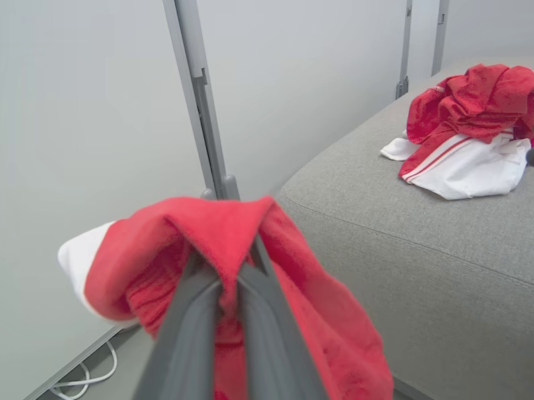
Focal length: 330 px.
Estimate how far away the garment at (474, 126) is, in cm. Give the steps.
True size ≈ 16.7 cm
Edge pixels: (434, 191), (512, 67)
Size in pixels = √((512 − 434)² + (191 − 67)²) = 146 px
Distance = focal length × true size / size in pixels = 330 × 16.7 / 146 = 37.7 cm
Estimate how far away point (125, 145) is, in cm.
60.5
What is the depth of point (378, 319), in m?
0.431
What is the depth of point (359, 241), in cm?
42.8
